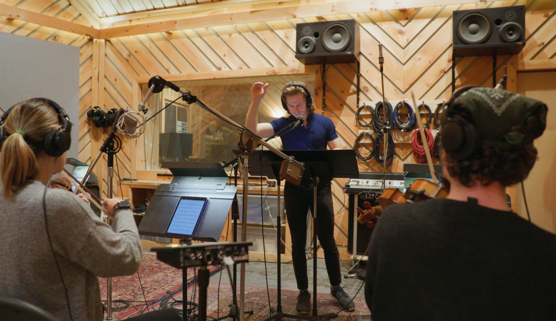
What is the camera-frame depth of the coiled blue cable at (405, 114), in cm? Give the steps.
Edges: (404, 100), (404, 131)
Actual size parallel to the image plane ≈ 32.7 cm
Size in the image = 131 − 100 = 31 px
Focal length ≈ 410 px
Distance from the camera = focal length × actual size / size in the image = 410 × 32.7 / 31 = 432.5 cm
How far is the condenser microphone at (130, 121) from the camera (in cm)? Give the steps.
Edges: (130, 112), (130, 133)
Actual size parallel to the image plane ≈ 12.4 cm
Size in the image = 133 − 112 = 21 px
Distance from the camera = focal length × actual size / size in the image = 410 × 12.4 / 21 = 242.1 cm
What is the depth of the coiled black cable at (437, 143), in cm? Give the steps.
Edges: (437, 131), (437, 159)
Actual size parallel to the image plane ≈ 28.7 cm
Size in the image = 159 − 131 = 28 px
Distance from the camera = focal length × actual size / size in the image = 410 × 28.7 / 28 = 420.2 cm
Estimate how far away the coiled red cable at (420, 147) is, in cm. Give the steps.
Edges: (424, 128), (424, 164)
Actual size parallel to the image plane ≈ 36.8 cm
Size in the image = 164 − 128 = 36 px
Distance from the camera = focal length × actual size / size in the image = 410 × 36.8 / 36 = 419.1 cm
